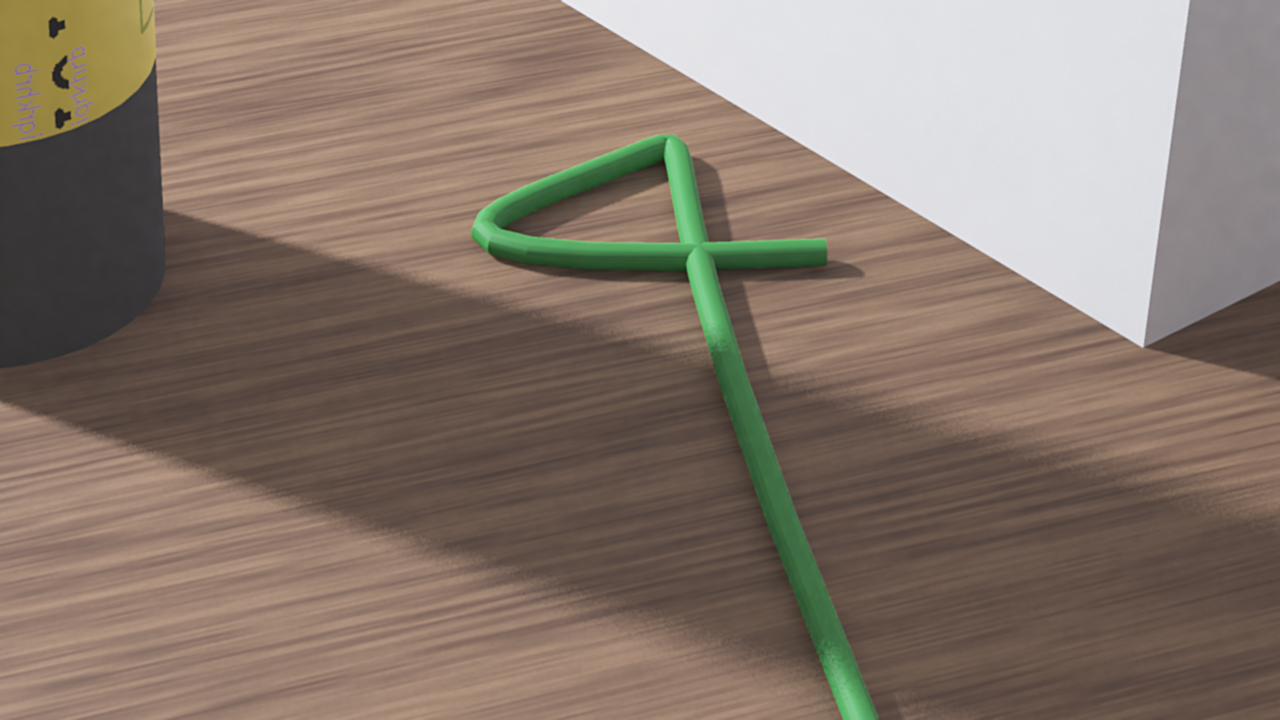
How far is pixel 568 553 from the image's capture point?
52.0cm

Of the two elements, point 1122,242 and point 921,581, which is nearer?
point 921,581

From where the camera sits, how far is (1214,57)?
0.547 m

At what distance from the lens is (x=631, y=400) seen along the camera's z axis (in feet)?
1.816

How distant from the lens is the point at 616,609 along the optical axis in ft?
1.669

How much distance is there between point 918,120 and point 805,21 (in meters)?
0.030

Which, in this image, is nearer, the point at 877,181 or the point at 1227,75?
the point at 1227,75

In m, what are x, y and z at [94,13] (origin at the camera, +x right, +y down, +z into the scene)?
(-0.082, -0.052, 0.532)

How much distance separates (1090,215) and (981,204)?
26 millimetres

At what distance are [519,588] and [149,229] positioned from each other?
9.8cm

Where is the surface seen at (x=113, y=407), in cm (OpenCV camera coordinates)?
(-8.2, 0.7, 54.7)

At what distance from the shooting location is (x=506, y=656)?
499mm

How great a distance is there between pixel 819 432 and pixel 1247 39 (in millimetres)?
91

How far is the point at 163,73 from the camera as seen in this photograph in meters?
0.636

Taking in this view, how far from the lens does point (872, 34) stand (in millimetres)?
597

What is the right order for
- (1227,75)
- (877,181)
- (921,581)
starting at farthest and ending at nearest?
(877,181)
(1227,75)
(921,581)

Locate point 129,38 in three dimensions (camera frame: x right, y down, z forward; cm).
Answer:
(-7.8, -4.9, 54.3)

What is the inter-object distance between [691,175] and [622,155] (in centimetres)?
1.3

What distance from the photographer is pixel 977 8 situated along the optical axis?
22.59 inches

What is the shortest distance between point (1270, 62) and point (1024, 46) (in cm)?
3.9

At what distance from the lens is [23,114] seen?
0.532 meters

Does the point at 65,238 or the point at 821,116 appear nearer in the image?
the point at 65,238

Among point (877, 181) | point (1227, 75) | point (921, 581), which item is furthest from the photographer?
point (877, 181)
